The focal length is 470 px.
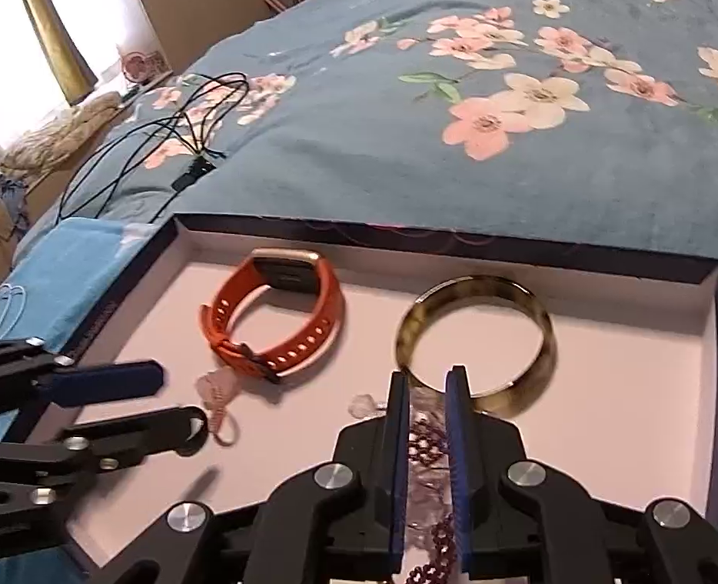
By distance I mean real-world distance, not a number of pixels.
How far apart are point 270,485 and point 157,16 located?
8.340 feet

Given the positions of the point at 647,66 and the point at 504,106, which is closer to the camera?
the point at 504,106

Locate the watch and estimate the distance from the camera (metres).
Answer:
[280,321], 0.229 metres

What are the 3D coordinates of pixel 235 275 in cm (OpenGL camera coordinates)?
(-6.3, 0.8, -23.4)

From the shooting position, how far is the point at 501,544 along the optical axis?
68mm

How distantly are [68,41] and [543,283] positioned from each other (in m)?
2.629

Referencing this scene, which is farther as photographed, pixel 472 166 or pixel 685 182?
pixel 472 166

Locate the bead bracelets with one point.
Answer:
[427, 448]

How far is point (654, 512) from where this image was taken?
6.1 cm

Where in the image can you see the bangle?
(473, 337)

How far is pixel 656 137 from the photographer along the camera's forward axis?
1.084ft

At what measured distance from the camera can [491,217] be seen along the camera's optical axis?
34.9cm

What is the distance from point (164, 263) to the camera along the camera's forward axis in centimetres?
28.4

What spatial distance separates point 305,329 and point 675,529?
0.160 meters

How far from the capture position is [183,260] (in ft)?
0.968

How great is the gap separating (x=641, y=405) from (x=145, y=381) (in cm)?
20.5

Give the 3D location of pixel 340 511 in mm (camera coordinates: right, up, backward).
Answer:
(-4, -38, -77)

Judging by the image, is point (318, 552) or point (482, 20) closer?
point (318, 552)

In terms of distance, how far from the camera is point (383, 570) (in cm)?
6.9

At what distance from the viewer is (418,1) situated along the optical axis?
2.352ft
